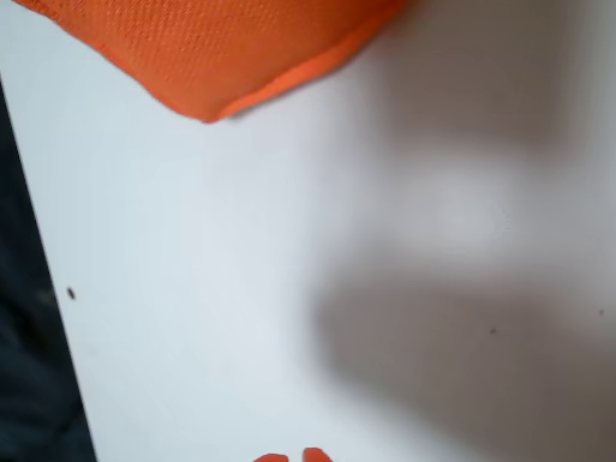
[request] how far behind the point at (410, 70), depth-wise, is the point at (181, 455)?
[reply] approx. 13 cm
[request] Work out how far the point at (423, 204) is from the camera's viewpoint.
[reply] approx. 12 cm
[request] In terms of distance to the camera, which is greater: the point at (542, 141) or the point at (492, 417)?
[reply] the point at (492, 417)
